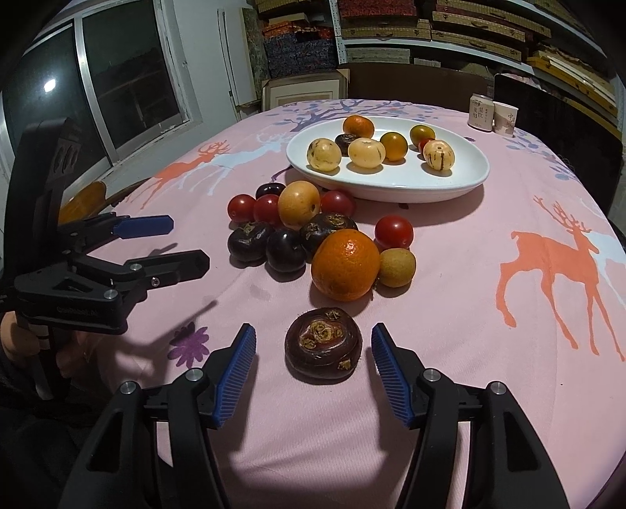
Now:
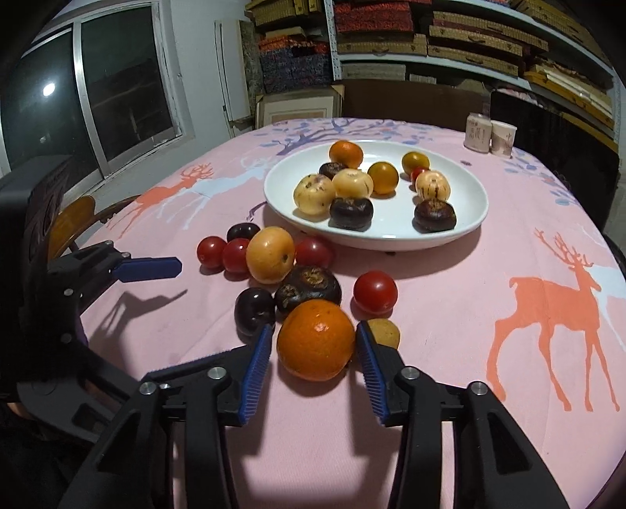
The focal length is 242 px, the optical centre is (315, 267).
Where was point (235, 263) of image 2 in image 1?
[265, 216]
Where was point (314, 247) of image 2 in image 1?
[338, 198]
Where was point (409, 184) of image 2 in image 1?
[417, 154]
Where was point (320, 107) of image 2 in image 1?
[326, 90]
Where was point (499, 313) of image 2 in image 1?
[503, 258]
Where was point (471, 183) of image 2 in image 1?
[474, 152]
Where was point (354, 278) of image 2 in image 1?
[374, 225]
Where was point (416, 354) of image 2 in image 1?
[433, 284]
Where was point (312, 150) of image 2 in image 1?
[325, 124]
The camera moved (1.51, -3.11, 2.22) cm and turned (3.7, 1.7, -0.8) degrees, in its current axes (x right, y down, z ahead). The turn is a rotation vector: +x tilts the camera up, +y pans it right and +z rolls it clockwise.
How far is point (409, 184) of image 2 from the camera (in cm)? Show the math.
Match in image 1: (417, 154)
Lens distortion: too large to triangulate
Estimated depth ≈ 28.3 cm
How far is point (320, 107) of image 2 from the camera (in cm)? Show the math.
Match in image 1: (326, 90)
Lens distortion: too large to triangulate
Estimated depth ≈ 126.8 cm
